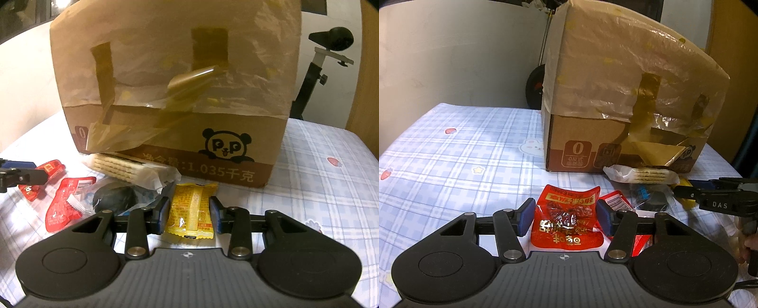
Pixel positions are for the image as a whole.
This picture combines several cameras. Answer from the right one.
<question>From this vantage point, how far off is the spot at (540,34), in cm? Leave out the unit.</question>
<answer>123.1</answer>
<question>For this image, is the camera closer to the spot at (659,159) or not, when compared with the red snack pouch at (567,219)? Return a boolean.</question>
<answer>False</answer>
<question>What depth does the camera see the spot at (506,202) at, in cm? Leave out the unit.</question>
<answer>18.9</answer>
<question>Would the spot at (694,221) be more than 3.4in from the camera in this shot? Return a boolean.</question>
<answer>True</answer>
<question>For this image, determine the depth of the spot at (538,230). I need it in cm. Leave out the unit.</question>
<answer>13.8</answer>
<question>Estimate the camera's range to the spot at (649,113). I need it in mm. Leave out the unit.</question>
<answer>200</answer>
